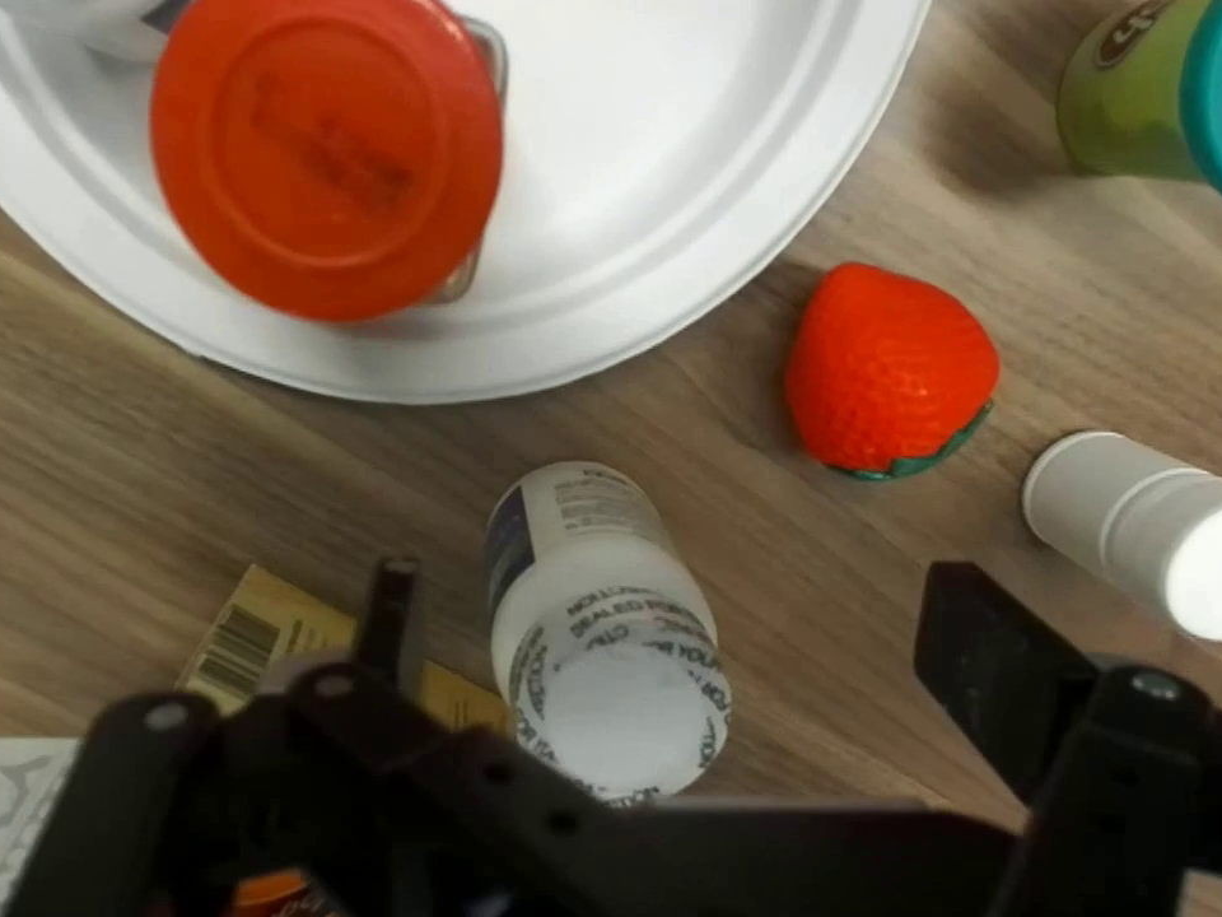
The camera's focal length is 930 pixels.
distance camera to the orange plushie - 19.5cm
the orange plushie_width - 4.4cm
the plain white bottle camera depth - 19.9cm
